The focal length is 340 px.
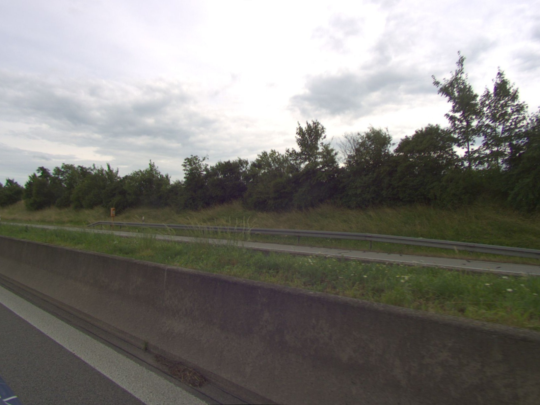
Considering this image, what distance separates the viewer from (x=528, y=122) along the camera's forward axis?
18219mm

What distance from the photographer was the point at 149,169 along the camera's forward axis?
3882cm

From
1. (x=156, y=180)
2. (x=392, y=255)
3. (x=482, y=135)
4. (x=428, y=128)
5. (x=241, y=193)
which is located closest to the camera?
(x=392, y=255)

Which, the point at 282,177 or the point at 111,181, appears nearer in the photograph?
the point at 282,177

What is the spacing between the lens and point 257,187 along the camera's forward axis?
29773 millimetres

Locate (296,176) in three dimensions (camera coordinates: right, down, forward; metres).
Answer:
(2.01, -1.95, 26.16)

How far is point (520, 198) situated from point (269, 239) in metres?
13.8

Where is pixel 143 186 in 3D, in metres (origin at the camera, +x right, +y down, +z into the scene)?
(-15.37, -1.86, 40.06)

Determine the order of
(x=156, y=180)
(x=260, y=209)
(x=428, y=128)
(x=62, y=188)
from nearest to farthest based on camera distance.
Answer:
(x=428, y=128), (x=260, y=209), (x=156, y=180), (x=62, y=188)

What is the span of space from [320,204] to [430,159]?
325 inches

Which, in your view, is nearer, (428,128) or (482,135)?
(482,135)

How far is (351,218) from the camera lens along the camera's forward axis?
870 inches

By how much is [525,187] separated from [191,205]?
2554 centimetres

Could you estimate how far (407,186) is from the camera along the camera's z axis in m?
20.8

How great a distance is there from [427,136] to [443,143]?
3.34 feet

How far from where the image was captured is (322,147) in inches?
992

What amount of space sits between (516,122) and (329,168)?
440 inches

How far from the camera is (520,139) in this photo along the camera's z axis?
18112 millimetres

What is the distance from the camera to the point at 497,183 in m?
20.9

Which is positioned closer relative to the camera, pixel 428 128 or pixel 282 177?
pixel 428 128

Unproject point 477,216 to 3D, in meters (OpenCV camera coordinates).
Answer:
(10.83, 0.72, 18.31)

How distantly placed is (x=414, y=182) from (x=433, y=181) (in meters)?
0.96

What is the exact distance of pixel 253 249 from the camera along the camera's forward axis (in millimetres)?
15733
